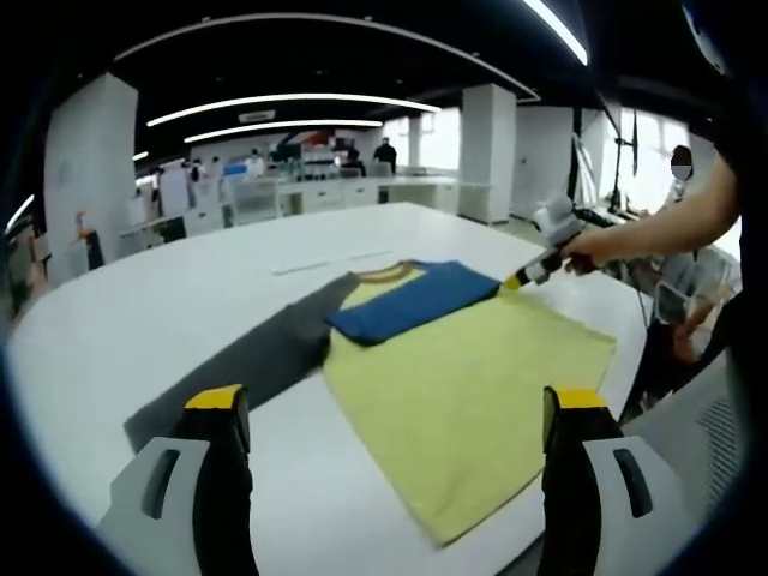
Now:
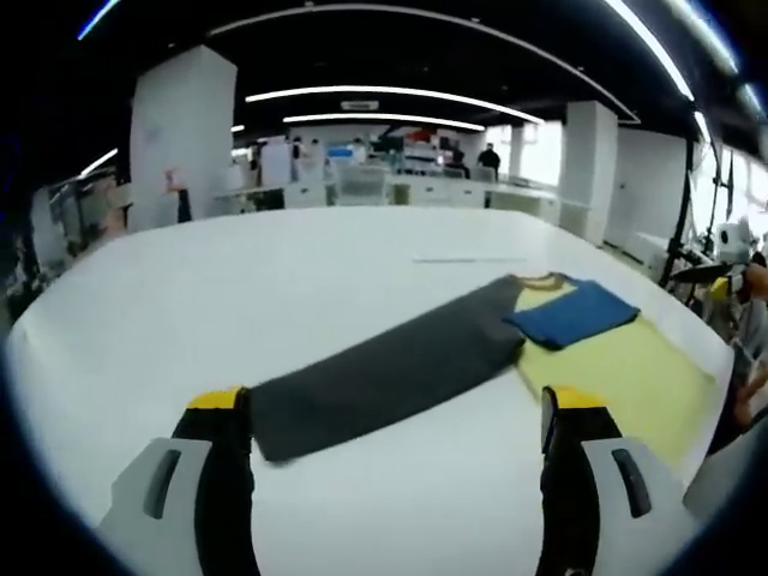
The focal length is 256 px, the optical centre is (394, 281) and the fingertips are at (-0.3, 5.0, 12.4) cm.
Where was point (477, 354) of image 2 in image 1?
[287, 361]
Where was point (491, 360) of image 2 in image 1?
[298, 365]
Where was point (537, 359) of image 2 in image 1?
[349, 357]
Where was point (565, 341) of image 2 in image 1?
[387, 333]
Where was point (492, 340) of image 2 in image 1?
[302, 345]
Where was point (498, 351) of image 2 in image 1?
[304, 355]
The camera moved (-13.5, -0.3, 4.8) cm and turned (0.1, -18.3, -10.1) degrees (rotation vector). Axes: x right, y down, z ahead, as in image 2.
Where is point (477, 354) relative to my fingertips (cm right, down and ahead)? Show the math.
Same point in image 1: (287, 361)
Lens distortion: too large to triangulate
Depth by eye: about 26.3 cm
Right of the camera: about 9.0 cm
Down from the camera: about 8.0 cm
From the fingertips = (right, down, depth) - fingertips = (9.0, 8.0, 26.3) - (-0.3, 5.0, 12.4) = (9.3, 3.0, 13.9) cm
Would the fingertips close on that exact spot? no
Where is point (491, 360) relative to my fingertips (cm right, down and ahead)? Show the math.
Same point in image 1: (298, 365)
Lens distortion: too large to triangulate
Depth by eye: about 25.1 cm
Right of the camera: about 10.4 cm
Down from the camera: about 8.5 cm
From the fingertips = (right, down, depth) - fingertips = (10.4, 8.5, 25.1) - (-0.3, 5.0, 12.4) = (10.7, 3.5, 12.7) cm
Would the fingertips close on that exact spot? no
